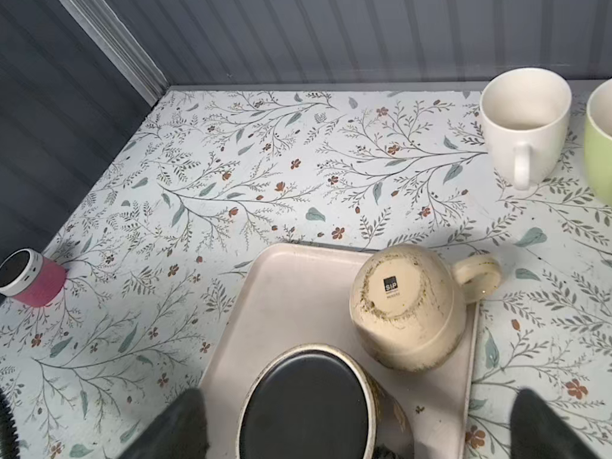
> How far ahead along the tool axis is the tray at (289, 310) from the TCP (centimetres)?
27.5 centimetres.
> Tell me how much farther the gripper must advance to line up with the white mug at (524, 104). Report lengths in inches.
13.9 inches.
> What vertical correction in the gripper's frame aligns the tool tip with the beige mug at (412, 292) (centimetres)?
12.4 centimetres down.
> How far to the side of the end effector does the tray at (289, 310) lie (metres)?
0.082 metres left.
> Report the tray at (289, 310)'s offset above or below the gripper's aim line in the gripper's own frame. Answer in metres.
0.228 metres down.
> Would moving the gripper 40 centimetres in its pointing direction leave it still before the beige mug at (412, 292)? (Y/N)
N.
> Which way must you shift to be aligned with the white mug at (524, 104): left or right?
Right.
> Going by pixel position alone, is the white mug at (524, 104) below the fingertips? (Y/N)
N.
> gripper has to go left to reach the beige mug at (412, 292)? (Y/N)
N.
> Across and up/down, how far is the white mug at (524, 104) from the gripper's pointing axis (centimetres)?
16.8 centimetres right, then 3.1 centimetres down.
